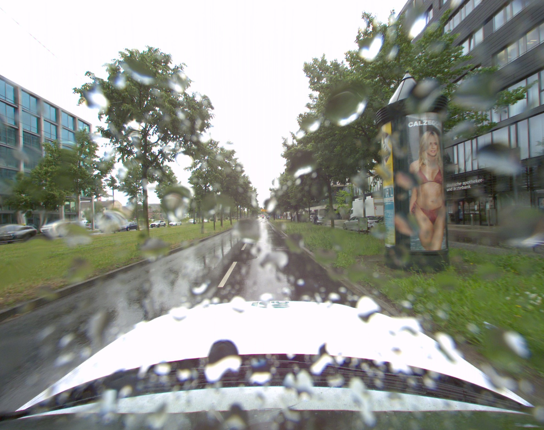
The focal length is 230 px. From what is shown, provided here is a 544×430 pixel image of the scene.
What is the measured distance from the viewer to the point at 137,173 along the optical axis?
30.2 meters

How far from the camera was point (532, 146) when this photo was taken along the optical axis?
17169 mm

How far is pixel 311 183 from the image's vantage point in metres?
20.5

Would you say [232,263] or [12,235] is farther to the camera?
[12,235]

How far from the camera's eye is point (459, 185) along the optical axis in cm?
2246

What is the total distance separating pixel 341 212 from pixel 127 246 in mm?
54476

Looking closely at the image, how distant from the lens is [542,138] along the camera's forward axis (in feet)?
54.3

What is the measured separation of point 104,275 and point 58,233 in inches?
1188

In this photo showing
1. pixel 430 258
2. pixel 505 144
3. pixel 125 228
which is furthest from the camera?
pixel 125 228

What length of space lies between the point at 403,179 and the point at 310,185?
1527 cm

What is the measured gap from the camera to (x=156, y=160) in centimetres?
1220

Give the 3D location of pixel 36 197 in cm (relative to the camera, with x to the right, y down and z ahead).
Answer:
(-3369, -244, 3211)

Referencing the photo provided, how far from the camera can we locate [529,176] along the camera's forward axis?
17.1m

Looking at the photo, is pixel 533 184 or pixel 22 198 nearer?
pixel 533 184

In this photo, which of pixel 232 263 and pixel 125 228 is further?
pixel 125 228

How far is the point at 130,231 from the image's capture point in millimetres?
29656

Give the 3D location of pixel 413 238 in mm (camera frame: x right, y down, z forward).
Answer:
(3599, 580, 5936)

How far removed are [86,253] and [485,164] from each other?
98.1 ft

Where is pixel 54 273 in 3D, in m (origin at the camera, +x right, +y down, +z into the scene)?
(-5.92, 1.56, 6.15)

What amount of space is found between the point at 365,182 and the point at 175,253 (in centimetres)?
1525

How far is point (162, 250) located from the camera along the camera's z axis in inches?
380

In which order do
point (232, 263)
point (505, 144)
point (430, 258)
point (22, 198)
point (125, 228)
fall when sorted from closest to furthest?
point (430, 258) → point (232, 263) → point (505, 144) → point (22, 198) → point (125, 228)

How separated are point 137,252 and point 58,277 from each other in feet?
14.2
